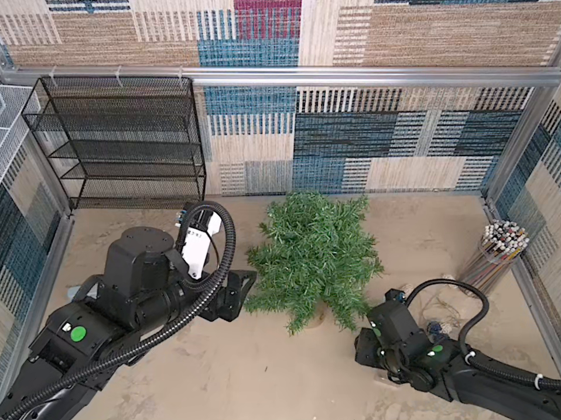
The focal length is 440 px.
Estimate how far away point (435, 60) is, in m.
0.971
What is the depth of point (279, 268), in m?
0.772
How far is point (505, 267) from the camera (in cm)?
94.0
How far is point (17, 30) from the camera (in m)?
0.894
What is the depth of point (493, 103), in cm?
106.3
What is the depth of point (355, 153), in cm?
117.4
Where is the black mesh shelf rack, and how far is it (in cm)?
(97, 134), 110.5 cm
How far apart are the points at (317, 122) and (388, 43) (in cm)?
24.4
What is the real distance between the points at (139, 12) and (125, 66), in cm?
12.3
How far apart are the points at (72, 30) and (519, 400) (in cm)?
99.2
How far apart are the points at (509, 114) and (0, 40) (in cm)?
115.5
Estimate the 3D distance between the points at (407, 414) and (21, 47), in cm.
108.0
